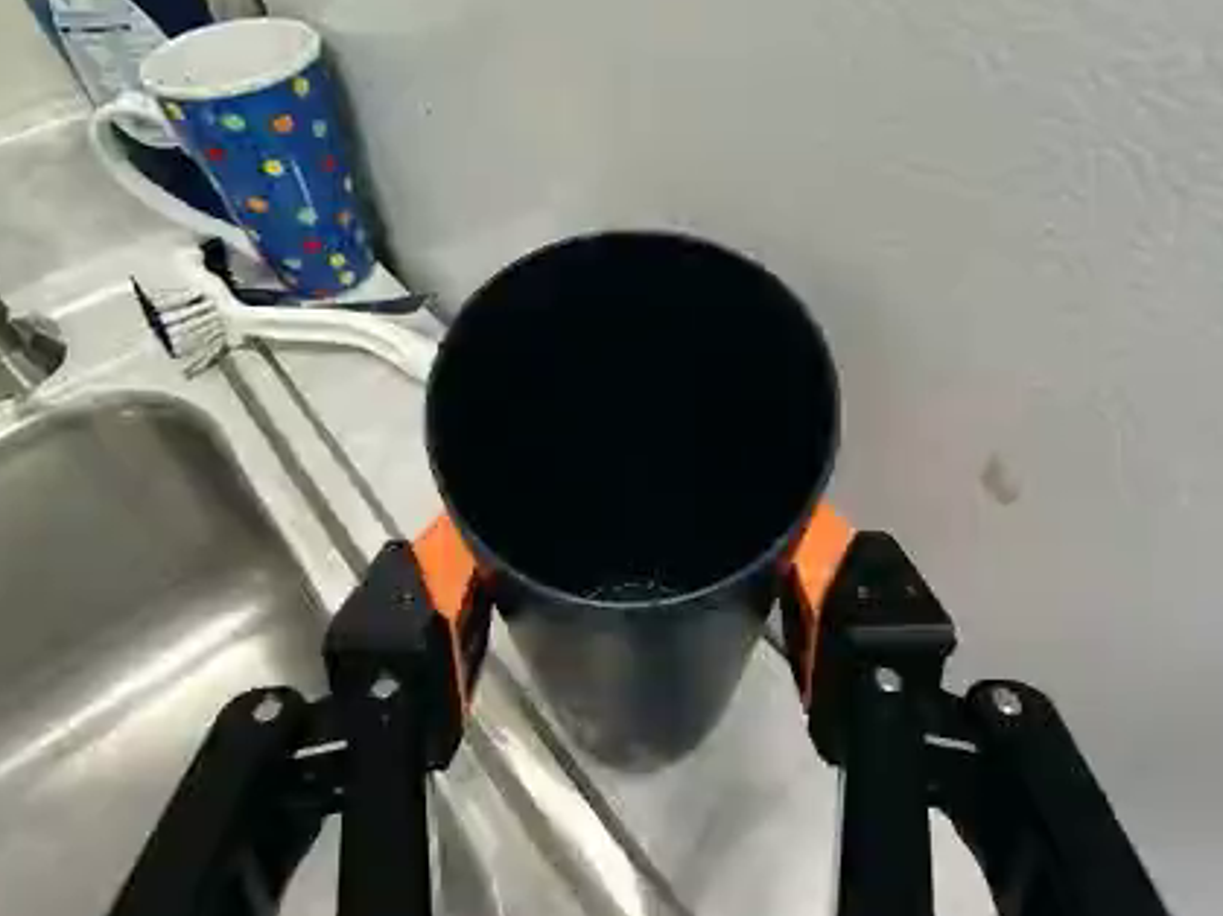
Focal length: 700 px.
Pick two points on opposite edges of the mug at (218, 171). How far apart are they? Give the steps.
Physical size: about 12.6 cm
Edges: (130, 191), (344, 144)
Size in pixels = sqrt((344 - 130)^2 + (191 - 144)^2) = 219 px
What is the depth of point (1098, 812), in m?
0.100
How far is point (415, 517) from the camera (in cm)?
33.7
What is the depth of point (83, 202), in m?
0.452
